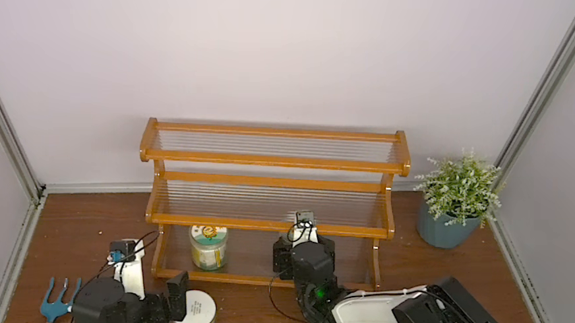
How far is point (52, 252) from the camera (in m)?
1.136
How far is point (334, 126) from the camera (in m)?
1.138
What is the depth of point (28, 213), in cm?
126.5
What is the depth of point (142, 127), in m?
0.911
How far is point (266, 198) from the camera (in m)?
0.984
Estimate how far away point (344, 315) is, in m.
0.736
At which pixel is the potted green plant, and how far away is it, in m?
(444, 217), 1.011 m
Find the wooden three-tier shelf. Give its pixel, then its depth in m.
(252, 184), 0.978 m
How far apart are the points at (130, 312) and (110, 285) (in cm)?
8.1
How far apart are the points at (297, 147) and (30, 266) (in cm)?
66.8
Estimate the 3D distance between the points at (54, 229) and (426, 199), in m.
0.865
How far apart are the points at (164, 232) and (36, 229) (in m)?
0.343
